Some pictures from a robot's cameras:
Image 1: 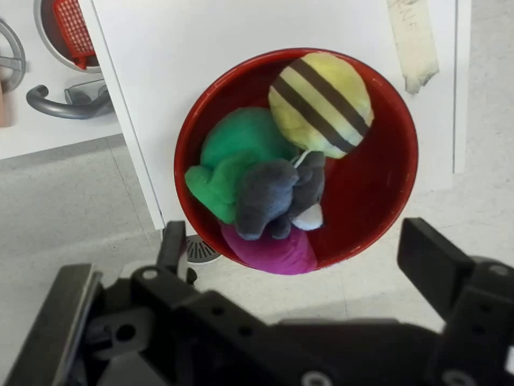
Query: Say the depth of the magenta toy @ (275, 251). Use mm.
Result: 250 mm.
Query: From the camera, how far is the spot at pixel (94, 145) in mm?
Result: 1118 mm.
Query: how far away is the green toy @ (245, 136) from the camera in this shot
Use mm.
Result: 247 mm.
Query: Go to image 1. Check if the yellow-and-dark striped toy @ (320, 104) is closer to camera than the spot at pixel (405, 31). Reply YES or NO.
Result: YES.
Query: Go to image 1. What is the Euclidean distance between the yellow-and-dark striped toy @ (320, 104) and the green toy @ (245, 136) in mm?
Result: 61 mm.
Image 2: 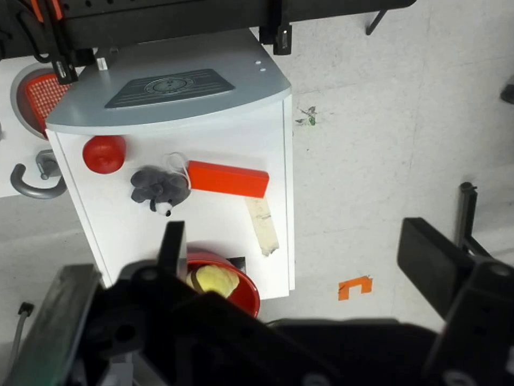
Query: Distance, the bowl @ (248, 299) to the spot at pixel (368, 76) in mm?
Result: 980 mm.
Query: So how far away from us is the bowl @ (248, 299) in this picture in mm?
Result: 495 mm.
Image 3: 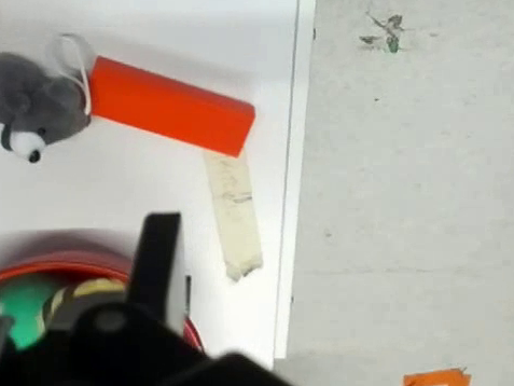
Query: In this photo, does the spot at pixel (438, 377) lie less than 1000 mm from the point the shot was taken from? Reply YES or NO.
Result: NO.
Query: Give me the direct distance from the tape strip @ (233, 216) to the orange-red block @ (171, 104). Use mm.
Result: 91 mm.
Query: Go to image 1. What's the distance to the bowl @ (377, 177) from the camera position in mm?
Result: 291 mm.
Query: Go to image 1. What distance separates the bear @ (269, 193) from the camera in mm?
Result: 219 mm.
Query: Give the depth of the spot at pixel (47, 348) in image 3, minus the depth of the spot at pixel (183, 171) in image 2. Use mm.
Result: -317 mm.
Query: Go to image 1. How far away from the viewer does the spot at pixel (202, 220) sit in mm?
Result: 274 mm.
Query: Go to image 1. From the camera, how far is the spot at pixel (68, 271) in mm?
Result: 109 mm.
